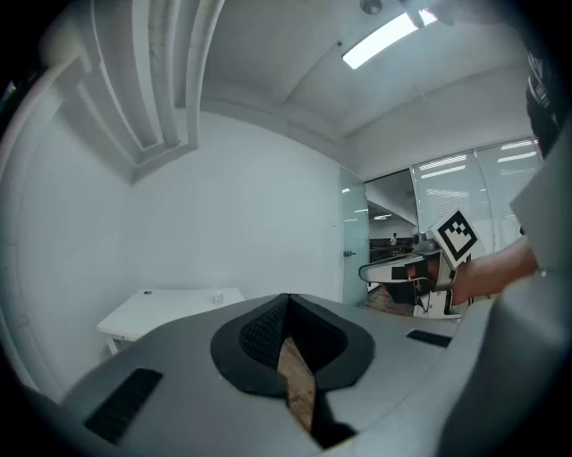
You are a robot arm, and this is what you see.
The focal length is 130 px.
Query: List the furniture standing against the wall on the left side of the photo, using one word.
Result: Table
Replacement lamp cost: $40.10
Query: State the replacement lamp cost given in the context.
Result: $40.10
Query: Taking 0.13m as the threshold, is the surface at 292,306 beyond it from the camera? True or false?
Result: false
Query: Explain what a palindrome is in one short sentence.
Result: A palindrome is a word or phrase that reads the same forwards and backwards.
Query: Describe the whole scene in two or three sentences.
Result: A wide fisheye view shows a bright room with white walls, a white table on the left and a lit ceiling lamp above. Glass panels and a doorway are on the right, where a person's arm is near a device with a black and white square marker. Part of a grey and black gripper fills the foreground.
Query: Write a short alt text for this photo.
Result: Fisheye gripper view of a white room
